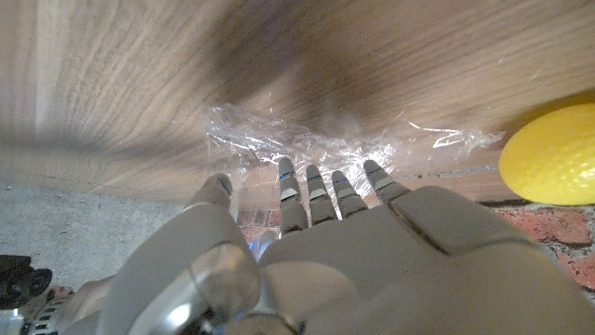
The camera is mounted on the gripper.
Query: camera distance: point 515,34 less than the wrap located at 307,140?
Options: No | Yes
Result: Yes
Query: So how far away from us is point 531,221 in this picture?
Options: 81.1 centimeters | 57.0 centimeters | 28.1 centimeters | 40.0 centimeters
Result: 40.0 centimeters
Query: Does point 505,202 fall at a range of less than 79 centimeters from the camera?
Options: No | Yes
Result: Yes
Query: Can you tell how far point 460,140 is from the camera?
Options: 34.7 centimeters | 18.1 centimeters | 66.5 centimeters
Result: 18.1 centimeters
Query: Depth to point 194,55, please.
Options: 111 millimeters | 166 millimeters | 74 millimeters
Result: 111 millimeters
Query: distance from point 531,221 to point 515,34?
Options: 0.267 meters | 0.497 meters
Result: 0.497 meters
